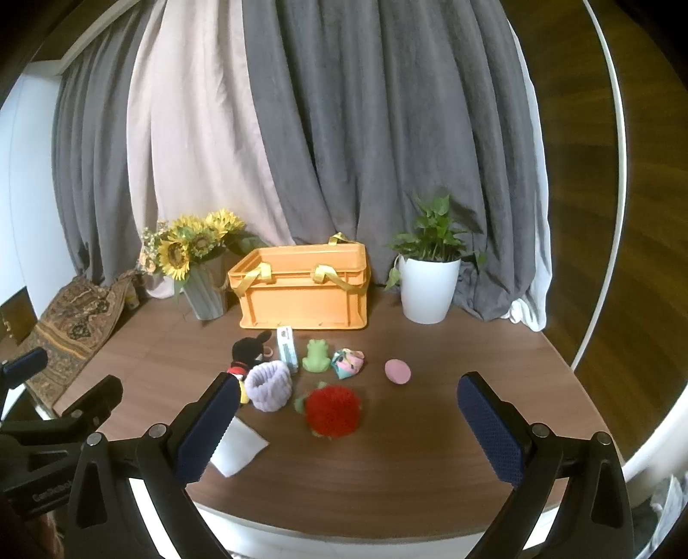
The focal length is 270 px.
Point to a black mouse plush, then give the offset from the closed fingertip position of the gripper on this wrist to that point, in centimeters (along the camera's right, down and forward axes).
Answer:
(247, 353), offset (-17.7, 6.5, 30.5)

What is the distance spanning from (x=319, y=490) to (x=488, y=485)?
213 millimetres

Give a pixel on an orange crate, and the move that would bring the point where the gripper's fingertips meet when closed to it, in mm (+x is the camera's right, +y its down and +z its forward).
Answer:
[303,286], offset (-90, -54, 395)

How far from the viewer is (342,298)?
0.534 m

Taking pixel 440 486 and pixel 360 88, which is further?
pixel 360 88

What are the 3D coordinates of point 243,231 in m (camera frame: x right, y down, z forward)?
(-0.285, -0.173, 0.669)

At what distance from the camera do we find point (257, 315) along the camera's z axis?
22.30 inches

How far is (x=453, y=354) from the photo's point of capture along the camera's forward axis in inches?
18.71

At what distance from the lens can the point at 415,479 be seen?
26.3 centimetres

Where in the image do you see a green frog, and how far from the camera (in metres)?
(316, 354), 0.455 metres

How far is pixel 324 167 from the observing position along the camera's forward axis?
22.67 inches

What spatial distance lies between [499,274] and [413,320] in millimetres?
224

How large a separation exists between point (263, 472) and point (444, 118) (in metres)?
0.698

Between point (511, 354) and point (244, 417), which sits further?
point (511, 354)

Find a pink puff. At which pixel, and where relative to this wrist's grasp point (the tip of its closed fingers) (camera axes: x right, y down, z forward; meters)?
[397, 371], offset (0.079, 0.086, 0.282)

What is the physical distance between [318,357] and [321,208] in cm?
36.7

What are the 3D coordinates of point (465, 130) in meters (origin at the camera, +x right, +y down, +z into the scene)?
(0.248, -0.348, 0.443)

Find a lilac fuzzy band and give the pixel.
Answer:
(270,386)

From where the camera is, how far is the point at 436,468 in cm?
27.3

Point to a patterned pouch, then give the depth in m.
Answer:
(347, 362), 0.427 m

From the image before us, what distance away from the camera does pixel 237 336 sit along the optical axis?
555 millimetres

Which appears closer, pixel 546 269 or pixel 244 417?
pixel 244 417

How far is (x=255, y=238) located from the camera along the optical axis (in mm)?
665
